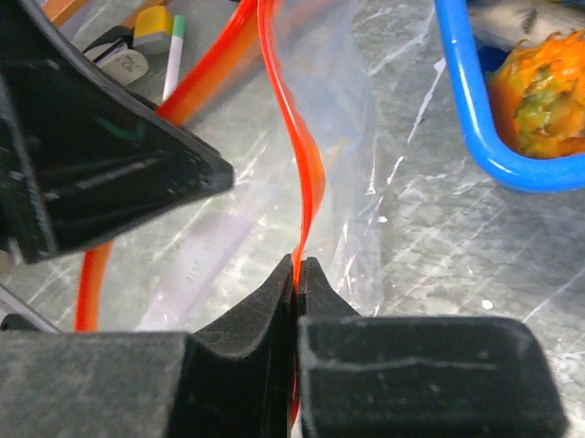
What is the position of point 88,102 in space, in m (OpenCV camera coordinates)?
(-0.067, -0.038, 0.134)

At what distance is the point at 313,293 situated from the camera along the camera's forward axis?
103mm

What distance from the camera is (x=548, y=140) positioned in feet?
0.793

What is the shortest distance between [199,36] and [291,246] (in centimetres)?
29.2

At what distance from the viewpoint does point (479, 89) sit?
229 millimetres

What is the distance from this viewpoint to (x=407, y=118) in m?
0.372

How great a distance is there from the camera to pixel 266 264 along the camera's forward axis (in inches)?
15.20

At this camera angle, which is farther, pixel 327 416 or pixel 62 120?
pixel 62 120

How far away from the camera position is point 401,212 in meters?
0.352

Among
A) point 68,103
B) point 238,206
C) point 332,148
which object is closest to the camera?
point 68,103

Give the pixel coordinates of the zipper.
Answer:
(304,164)

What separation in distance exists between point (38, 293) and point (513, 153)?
511mm

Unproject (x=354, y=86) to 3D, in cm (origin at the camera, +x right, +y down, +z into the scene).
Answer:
(6.2, -13.4, 39.4)

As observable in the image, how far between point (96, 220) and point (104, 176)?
0.017 meters

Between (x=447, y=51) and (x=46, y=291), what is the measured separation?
486 millimetres

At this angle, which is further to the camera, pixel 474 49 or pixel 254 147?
pixel 254 147

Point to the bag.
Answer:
(332, 82)

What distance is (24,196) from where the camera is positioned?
0.126m

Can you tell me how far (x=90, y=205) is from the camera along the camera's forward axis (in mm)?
147
